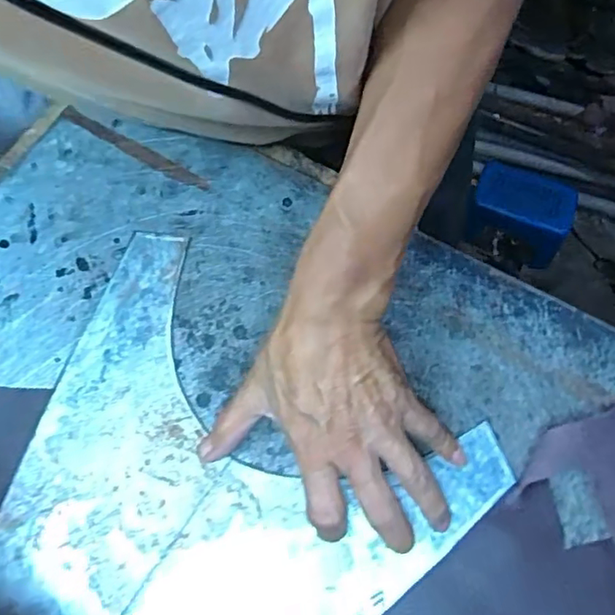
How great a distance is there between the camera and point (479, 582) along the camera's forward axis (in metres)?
0.335

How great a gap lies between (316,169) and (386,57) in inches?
6.84

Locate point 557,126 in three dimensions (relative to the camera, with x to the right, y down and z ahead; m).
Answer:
(0.720, -0.521, 1.482)

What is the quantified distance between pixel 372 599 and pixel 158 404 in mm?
180

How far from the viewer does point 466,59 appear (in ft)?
0.876

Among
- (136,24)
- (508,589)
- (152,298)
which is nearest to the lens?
(136,24)

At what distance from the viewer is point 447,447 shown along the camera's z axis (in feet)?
1.120

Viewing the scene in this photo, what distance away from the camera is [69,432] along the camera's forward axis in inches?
14.61

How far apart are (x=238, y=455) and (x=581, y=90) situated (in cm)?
152.3

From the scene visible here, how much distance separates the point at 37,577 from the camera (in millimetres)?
342

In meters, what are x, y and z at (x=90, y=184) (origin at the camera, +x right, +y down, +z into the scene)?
(-0.168, -0.098, 0.434)

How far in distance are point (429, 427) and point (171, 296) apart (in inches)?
7.97

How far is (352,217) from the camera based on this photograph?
0.946ft

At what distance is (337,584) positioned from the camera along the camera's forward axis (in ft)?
1.093

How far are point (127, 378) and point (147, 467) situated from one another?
0.199 feet

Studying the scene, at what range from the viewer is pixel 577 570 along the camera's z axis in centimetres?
32.9

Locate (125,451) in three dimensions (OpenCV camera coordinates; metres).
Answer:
(-0.115, 0.091, 0.366)

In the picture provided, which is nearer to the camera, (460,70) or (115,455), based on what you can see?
(460,70)

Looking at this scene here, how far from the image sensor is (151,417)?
0.373 m

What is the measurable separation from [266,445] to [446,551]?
0.423 feet

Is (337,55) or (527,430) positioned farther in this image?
(527,430)

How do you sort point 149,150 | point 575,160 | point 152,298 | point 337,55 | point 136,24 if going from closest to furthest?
point 136,24
point 337,55
point 152,298
point 149,150
point 575,160

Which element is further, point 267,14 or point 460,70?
point 460,70
